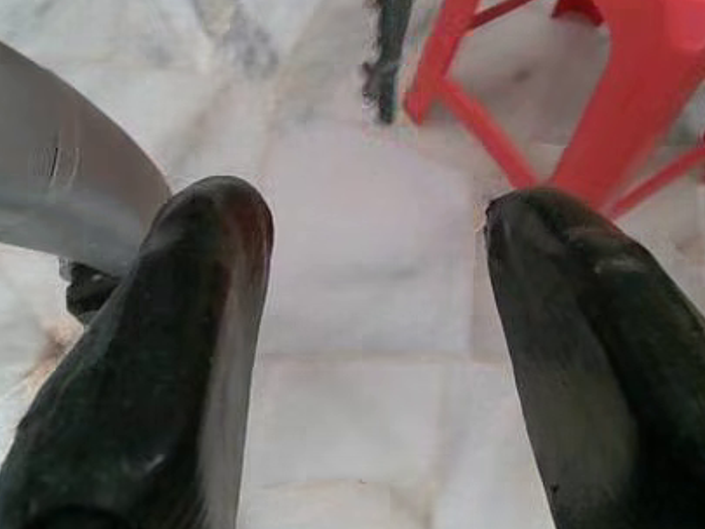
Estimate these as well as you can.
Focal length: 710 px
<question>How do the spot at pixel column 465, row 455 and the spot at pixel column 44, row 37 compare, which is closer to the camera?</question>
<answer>Should be the spot at pixel column 465, row 455.</answer>
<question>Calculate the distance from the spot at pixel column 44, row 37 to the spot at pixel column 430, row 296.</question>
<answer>I'd say 72.0 cm.</answer>
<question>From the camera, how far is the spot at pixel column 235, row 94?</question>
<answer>The depth is 103.9 cm.</answer>
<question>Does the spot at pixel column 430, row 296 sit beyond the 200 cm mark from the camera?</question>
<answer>No</answer>
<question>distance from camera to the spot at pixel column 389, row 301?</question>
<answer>The camera is 91.9 cm from the spot at pixel column 389, row 301.</answer>
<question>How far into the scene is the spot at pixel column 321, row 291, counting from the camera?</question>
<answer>Roughly 92.3 cm.</answer>
